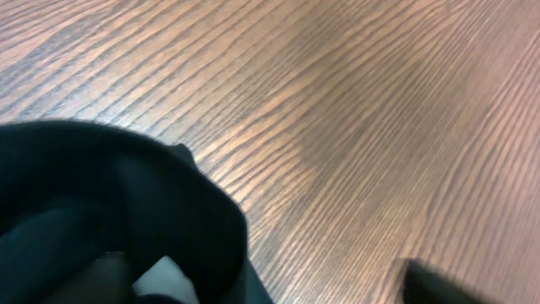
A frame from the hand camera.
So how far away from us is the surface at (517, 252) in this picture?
31.2 centimeters

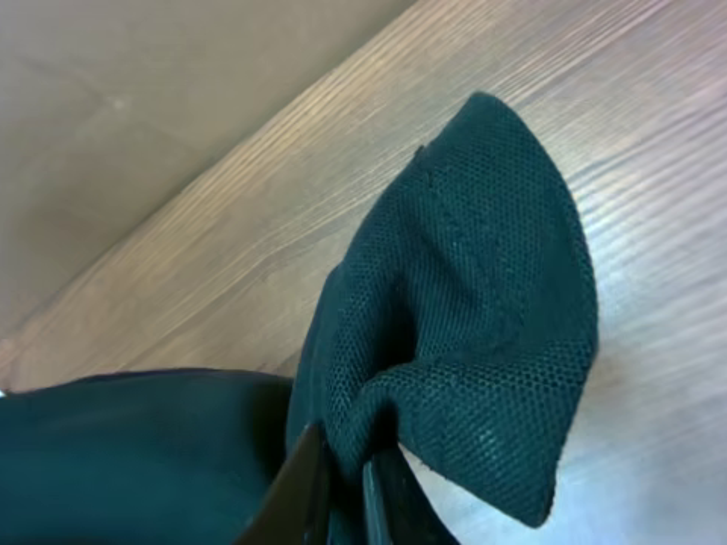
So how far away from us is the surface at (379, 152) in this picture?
49.6 centimeters

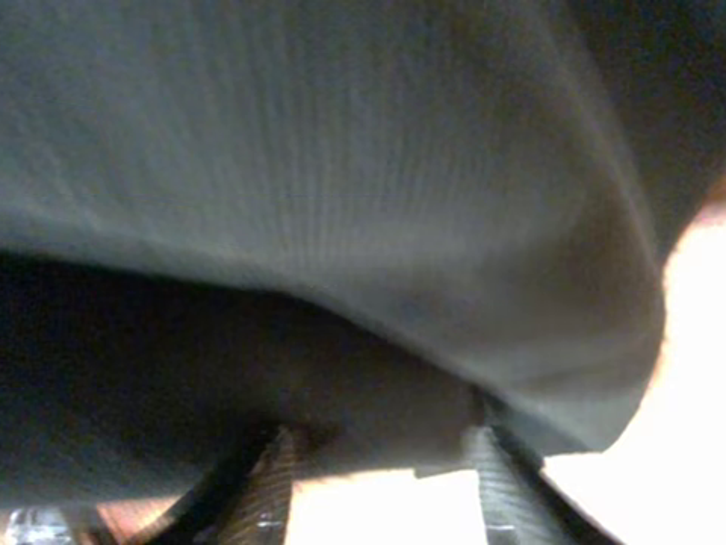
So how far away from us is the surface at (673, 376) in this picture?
17.8 centimeters

